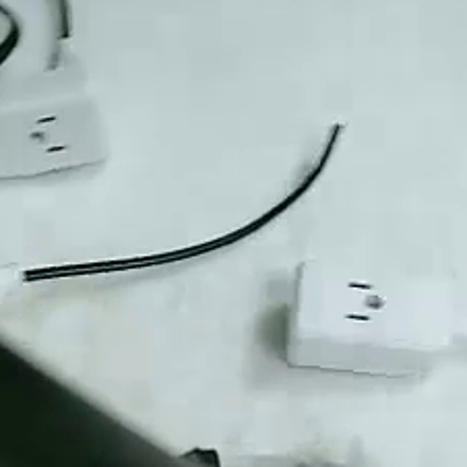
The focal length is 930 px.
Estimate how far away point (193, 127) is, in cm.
35.1
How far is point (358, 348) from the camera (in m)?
0.283
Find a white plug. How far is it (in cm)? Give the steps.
Pixel: (358, 319)
Endpoints: (291, 312), (453, 332)
Apparent size = sqrt((453 - 291)**2 + (332 - 312)**2) = 163 px
Real size ~ 5.0 cm
Distance = focal length * real size / apparent size = 930 * 5.0 / 163 = 28.5 cm
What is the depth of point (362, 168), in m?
0.343
